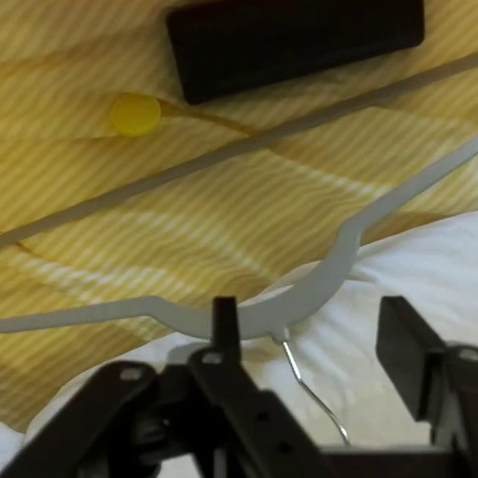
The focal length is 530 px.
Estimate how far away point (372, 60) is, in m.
0.350
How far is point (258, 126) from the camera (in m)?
0.356
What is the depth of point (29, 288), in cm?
36.4
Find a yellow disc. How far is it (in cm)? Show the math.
Location: (136, 108)
Opposite edges: (110, 114), (161, 114)
Size in the image = 161 − 110 = 51 px
Physical size ≈ 3.2 cm
Distance from the camera = focal length × physical size ÷ size in the image = 530 × 3.2 ÷ 51 = 33.3 cm
